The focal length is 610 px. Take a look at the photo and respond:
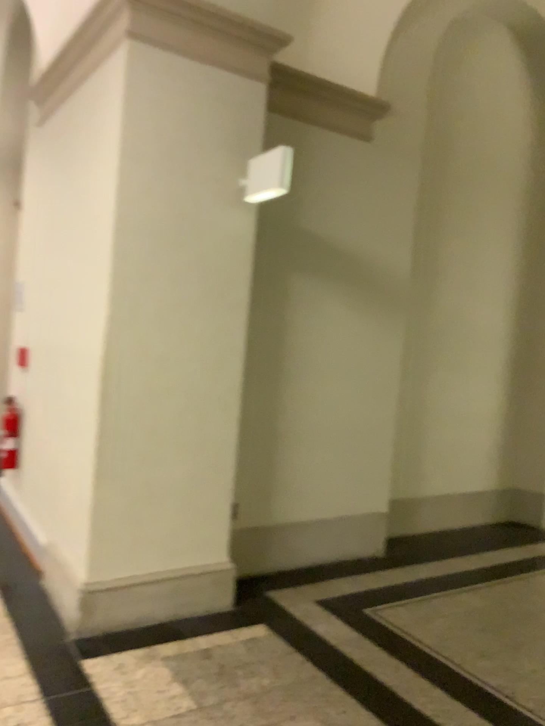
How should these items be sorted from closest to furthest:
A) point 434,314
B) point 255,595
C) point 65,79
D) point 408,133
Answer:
point 255,595
point 65,79
point 408,133
point 434,314

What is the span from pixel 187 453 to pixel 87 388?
60cm

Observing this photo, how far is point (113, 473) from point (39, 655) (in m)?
0.83

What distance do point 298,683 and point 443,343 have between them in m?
3.06

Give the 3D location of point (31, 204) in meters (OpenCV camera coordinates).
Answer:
(-1.71, -1.10, 4.31)

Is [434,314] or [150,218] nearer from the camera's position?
[150,218]

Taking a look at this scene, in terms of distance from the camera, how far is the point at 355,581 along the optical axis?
3756 mm

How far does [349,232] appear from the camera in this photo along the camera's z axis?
4.00 m

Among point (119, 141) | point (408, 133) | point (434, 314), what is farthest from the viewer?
point (434, 314)

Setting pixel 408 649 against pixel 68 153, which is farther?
pixel 68 153

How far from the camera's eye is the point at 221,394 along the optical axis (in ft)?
10.6

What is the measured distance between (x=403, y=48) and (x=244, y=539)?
3.40m

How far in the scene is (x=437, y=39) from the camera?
4395 millimetres

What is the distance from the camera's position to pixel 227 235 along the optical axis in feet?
10.4

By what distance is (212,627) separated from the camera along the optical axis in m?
3.04

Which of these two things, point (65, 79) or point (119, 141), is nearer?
point (119, 141)

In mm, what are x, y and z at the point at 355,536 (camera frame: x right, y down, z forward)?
(561, 1212, 4234)

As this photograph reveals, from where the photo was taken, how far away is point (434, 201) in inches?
190

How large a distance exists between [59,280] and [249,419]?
139cm

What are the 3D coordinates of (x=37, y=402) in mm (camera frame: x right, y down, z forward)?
(-1485, 263, 3840)

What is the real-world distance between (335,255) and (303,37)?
4.26 ft

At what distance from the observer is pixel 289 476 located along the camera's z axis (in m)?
3.91

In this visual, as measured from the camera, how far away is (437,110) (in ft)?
16.0
